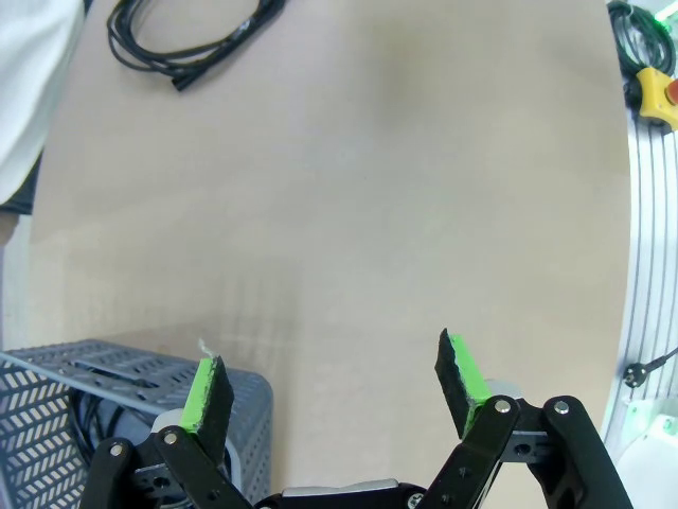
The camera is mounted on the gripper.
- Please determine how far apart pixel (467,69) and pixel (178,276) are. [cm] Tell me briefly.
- ~30.7 cm
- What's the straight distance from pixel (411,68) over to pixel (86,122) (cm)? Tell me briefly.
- About 32.0 cm apart.
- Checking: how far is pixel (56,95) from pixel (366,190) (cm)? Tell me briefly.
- Around 35.9 cm.
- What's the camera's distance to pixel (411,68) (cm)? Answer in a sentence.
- It's 29.9 cm away.
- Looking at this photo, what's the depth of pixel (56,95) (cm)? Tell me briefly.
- About 31.7 cm.
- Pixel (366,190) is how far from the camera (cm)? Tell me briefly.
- Somewhere near 30.0 cm.
